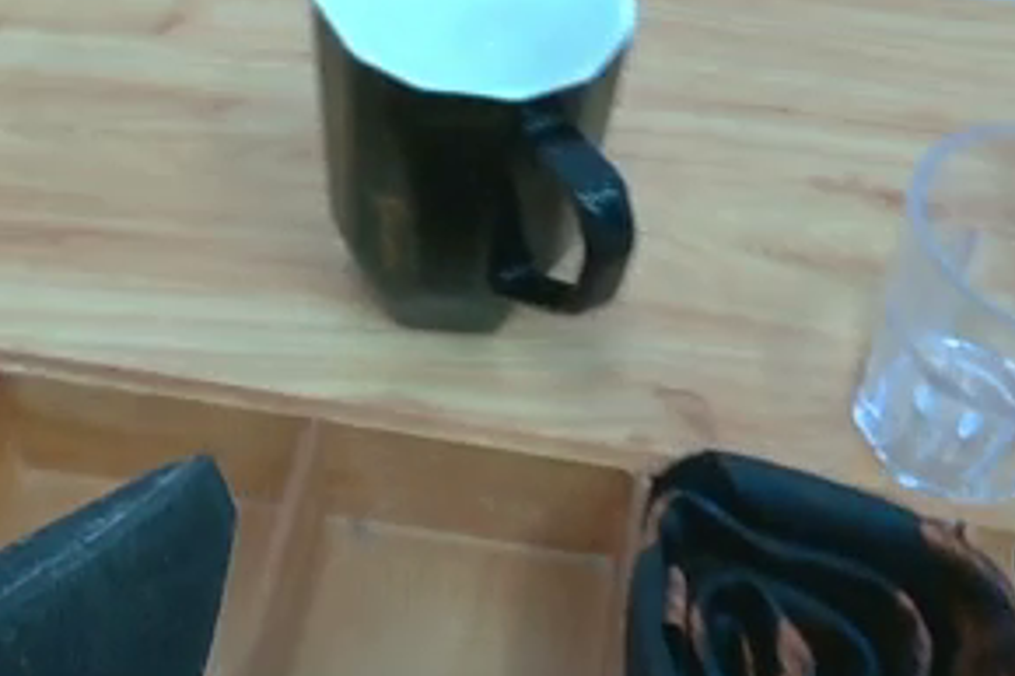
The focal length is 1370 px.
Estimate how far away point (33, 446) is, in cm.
36.2
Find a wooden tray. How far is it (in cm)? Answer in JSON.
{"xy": [421, 576], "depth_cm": 37.1}
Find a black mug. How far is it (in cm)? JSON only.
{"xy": [470, 15], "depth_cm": 39.2}
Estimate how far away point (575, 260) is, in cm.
39.1
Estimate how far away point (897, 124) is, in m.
0.524
